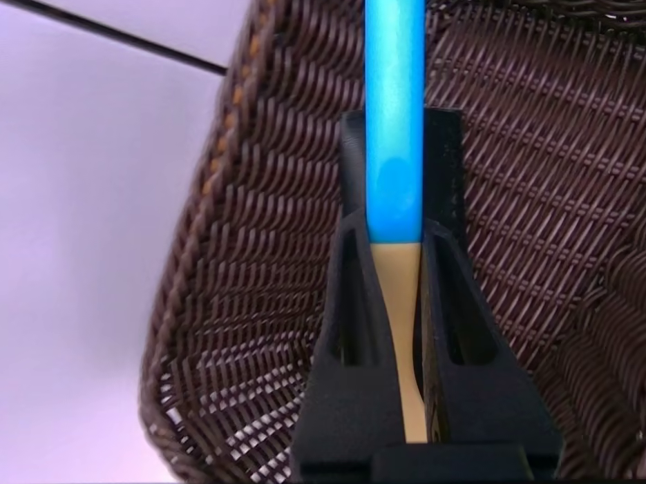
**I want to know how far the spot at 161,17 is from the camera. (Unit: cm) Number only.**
16.6

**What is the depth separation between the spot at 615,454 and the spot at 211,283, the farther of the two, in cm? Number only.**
9.6

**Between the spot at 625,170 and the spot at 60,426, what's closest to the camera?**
spot at 625,170

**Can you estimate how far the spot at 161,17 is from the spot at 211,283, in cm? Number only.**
11.5

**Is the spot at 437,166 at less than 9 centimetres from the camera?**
No.

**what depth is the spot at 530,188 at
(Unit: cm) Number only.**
20.5

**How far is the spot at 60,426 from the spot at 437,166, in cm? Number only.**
23.1

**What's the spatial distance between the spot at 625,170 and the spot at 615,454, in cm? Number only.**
12.0

